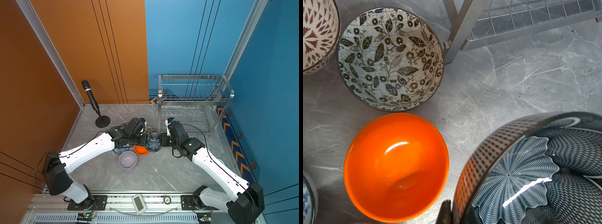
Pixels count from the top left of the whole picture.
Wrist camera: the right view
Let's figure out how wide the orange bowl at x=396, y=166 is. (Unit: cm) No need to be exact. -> 11
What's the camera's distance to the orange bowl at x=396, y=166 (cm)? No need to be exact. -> 23
